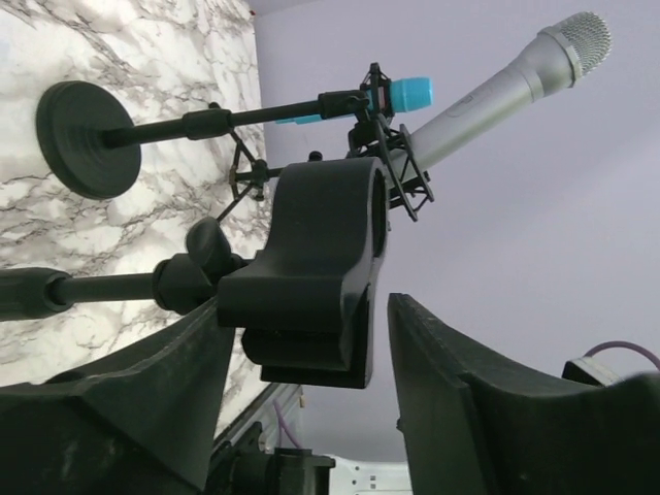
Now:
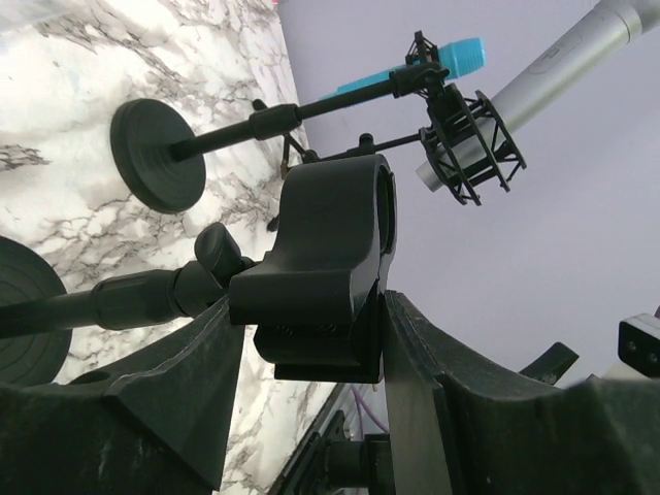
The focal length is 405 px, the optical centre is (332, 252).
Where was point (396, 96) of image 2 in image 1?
[323, 117]
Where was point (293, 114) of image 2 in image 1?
[224, 120]
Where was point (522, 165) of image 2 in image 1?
[429, 199]
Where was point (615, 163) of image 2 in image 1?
[547, 214]
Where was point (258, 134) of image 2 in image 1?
[190, 134]
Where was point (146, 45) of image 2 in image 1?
[96, 31]
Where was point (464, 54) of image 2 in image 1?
[413, 91]
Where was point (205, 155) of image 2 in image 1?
[143, 146]
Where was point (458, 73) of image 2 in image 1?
[406, 108]
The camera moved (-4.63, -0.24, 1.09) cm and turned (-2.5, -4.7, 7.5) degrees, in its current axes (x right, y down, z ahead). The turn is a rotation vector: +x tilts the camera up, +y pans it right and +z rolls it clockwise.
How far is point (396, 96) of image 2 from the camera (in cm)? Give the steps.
In image 1: (323, 117)
Lens distortion: small
With the camera's turn undone = (323, 117) rotated by (2.5, 4.7, -7.5) degrees = (337, 97)
Parallax in x = 337 - 396 = -59 px
Pixels from centre = 337 - 332 = 5 px
Depth = (focal length * move right - pixels from centre * move ahead) / parallax = (405 * (-4.63) - 5 * 1.09) / (-59) = (-1875.15 - 5.45) / (-59) = -1880.6 / (-59) = 31.9 cm
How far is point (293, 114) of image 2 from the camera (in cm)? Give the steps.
In image 1: (224, 120)
Lens distortion: small
With the camera's turn undone = (224, 120) rotated by (2.5, 4.7, -7.5) degrees = (240, 116)
Parallax in x = 240 - 293 = -53 px
Pixels from centre = 240 - 332 = -92 px
Depth = (focal length * move right - pixels from centre * move ahead) / parallax = (405 * (-4.63) - (-92) * 1.09) / (-53) = (-1875.15 - (-100.28)) / (-53) = -1774.87 / (-53) = 33.5 cm
